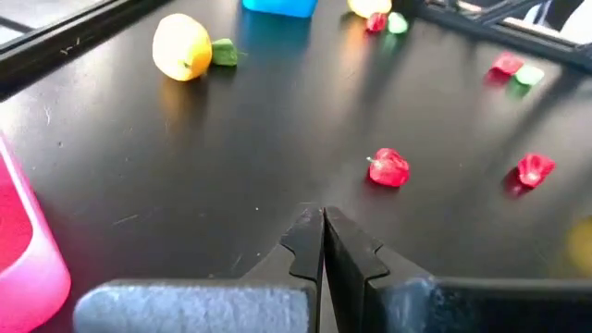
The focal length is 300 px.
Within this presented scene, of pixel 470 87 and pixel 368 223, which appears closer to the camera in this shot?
pixel 368 223

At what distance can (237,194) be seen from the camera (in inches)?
8.76

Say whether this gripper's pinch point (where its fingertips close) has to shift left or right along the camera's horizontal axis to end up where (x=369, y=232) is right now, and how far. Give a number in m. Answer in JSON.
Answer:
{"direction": "right", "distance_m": 0.043}

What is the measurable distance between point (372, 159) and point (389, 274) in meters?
0.224

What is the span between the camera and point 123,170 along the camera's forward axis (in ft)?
0.710

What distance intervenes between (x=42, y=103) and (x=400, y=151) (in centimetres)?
31.7

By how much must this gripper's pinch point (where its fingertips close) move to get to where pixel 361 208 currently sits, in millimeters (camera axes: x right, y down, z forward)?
(40, 12, 127)

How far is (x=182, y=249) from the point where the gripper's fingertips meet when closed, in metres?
0.118

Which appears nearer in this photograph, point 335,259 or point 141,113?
point 335,259

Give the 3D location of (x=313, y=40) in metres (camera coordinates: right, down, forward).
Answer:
(0.021, -0.178, 0.411)

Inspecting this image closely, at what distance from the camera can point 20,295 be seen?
13.4 cm

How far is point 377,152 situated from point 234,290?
24.0 centimetres

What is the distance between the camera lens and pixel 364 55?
410 mm

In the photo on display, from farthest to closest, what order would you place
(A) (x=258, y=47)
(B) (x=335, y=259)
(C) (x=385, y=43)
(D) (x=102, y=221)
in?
(C) (x=385, y=43), (A) (x=258, y=47), (D) (x=102, y=221), (B) (x=335, y=259)

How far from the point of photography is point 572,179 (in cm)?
31.9

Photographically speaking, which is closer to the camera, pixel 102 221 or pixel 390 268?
pixel 390 268

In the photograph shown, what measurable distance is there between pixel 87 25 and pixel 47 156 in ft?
0.620

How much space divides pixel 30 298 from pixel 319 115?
0.819ft

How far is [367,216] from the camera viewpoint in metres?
0.232

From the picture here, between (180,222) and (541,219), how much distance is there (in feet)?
1.011

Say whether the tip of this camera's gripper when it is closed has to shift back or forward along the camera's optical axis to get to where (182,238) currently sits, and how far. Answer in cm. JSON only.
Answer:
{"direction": "forward", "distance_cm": 8.3}

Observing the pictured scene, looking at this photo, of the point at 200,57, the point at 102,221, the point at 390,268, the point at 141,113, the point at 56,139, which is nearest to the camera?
the point at 390,268

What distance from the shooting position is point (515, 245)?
244 mm

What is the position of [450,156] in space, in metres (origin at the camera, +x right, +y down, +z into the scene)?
(0.154, -0.013, 0.303)

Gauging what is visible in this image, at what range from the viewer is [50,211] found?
0.187 meters

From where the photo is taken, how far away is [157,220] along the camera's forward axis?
0.197 metres

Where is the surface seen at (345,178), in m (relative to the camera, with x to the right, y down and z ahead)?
(0.040, 0.007, 0.254)
